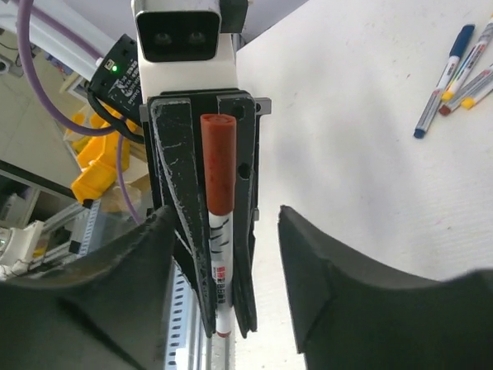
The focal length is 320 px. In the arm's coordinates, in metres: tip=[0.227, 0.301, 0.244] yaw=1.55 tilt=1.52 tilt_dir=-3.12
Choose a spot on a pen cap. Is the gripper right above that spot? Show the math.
Pen cap: at (466, 33)
Where the gripper would land: (389, 306)
Error right in the image ≈ 0.159 m
Error up in the image ≈ 0.258 m
Image right, in the arm's axes = (cos(yaw), sin(yaw)) = (cos(1.55), sin(1.55)) = (0.021, 1.000)
Image up, in the arm's axes = (-sin(yaw), cos(yaw)) = (-1.000, 0.021)
Move = error right × image right + error up × image up = 0.159 × (0.021, 1.000) + 0.258 × (-1.000, 0.021) = (-0.255, 0.164) m
Goal = tip + move = (0.227, 0.301) + (-0.255, 0.164) = (-0.028, 0.465) m
Length of the move = √((-0.255)² + 0.164²) = 0.303 m
Lined up (within 0.02 m)? 0.303 ≥ 0.02, so no
